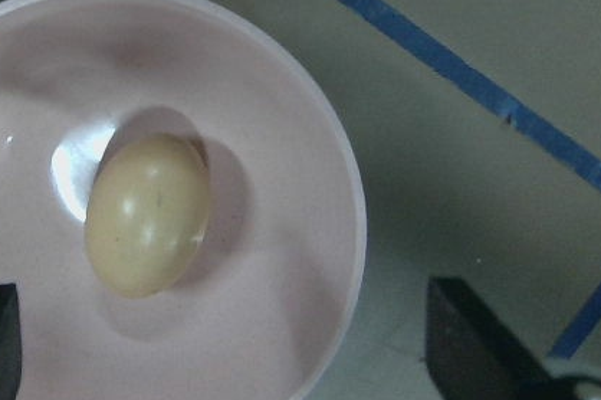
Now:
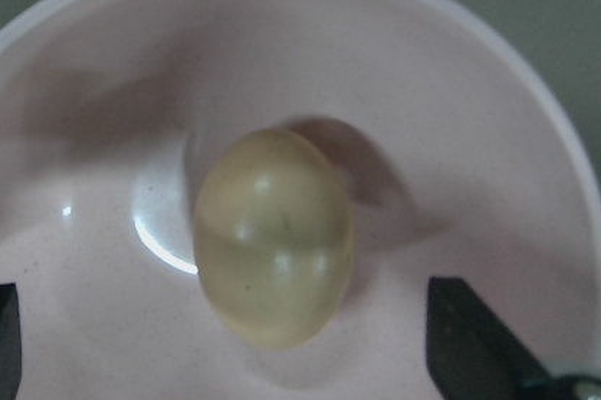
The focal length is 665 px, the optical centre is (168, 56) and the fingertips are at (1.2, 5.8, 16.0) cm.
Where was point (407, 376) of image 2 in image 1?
[212, 347]
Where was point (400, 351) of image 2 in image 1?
[213, 329]
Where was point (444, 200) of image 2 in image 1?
[275, 226]
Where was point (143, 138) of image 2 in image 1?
[80, 109]
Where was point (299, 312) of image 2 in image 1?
[147, 271]
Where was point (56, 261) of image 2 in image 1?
out of view
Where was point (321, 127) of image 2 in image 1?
[211, 146]
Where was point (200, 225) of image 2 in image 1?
[99, 183]
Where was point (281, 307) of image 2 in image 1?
[135, 262]
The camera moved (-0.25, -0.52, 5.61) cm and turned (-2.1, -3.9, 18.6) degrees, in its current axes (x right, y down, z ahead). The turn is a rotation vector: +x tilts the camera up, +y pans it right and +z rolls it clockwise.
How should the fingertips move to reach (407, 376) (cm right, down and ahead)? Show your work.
Same point in image 1: (212, 347)
Lens distortion: small
With the camera's turn undone = (212, 347) rotated by (2.1, 3.9, -18.6) degrees = (343, 286)
Shift in y = 286 - 376 = -90 px
Pixels from centre = 286 - 56 = 230 px
Depth = (focal length · move down - pixels from centre · move ahead) / shift = (665 · (-0.52) - 230 · 5.61) / (-90) = (-345.8 - 1290.3) / (-90) = -1636.1 / (-90) = 18.2 cm
Right of the camera = (x - centre x) · depth / focal length = (407 - 168) · 18.2 / 665 = 6.5 cm
Down from the camera = (y - centre y) · depth / focal length = (376 - 56) · 18.2 / 665 = 8.8 cm
Offset = (right, down, depth) - fingertips = (6.5, 8.8, 18.2) - (1.2, 5.8, 16.0) = (5.3, 3.0, 2.2) cm
Between the fingers? no
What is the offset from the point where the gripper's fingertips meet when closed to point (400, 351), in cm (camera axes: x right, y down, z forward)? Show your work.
Same point in image 1: (213, 329)
Lens distortion: small
With the camera's turn undone = (213, 329) rotated by (2.1, 3.9, -18.6) degrees = (338, 269)
Shift in y = 269 - 351 = -82 px
Pixels from centre = 269 - 56 = 213 px
Depth = (focal length · move down - pixels from centre · move ahead) / shift = (665 · (-0.52) - 213 · 5.61) / (-82) = (-345.8 - 1194.93) / (-82) = -1540.73 / (-82) = 18.8 cm
Right of the camera = (x - centre x) · depth / focal length = (400 - 168) · 18.8 / 665 = 6.6 cm
Down from the camera = (y - centre y) · depth / focal length = (351 - 56) · 18.8 / 665 = 8.3 cm
Offset = (right, down, depth) - fingertips = (6.6, 8.3, 18.8) - (1.2, 5.8, 16.0) = (5.4, 2.5, 2.8) cm
Between the fingers? no
